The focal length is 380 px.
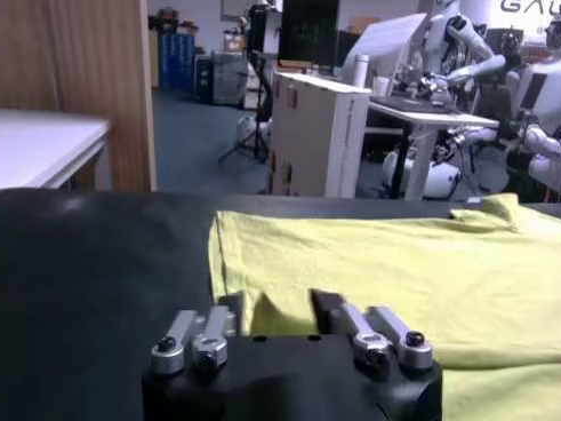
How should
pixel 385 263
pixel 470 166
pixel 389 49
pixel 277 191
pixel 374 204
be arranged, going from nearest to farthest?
pixel 385 263, pixel 374 204, pixel 277 191, pixel 389 49, pixel 470 166

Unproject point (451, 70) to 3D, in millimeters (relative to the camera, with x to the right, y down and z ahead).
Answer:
(1252, -1024, 2796)

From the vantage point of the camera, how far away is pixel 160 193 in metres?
0.513

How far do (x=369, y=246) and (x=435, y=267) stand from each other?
7.2 cm

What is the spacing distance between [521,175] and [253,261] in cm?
217.1

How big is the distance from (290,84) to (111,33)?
0.715 m

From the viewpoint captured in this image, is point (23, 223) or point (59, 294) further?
point (23, 223)

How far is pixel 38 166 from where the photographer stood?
1.945ft

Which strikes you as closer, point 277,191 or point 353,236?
point 353,236

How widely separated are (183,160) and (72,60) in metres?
2.183

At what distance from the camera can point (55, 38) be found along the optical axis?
42.46 inches

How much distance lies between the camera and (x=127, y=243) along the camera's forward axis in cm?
39.1

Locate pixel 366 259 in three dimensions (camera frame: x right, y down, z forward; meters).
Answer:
(0.091, 0.052, 0.405)

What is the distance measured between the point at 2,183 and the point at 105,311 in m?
0.357

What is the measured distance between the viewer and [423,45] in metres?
2.830

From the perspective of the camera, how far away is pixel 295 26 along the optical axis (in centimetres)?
204.9

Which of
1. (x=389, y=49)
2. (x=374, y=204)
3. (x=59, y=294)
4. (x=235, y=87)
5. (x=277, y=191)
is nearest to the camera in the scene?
(x=59, y=294)

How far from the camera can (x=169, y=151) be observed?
341.2 centimetres

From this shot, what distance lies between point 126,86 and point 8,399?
881mm

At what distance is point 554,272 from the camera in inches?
16.34

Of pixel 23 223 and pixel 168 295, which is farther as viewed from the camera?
pixel 23 223

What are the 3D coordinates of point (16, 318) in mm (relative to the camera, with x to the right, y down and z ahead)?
(-202, 82, 276)

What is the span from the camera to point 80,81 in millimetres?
1059
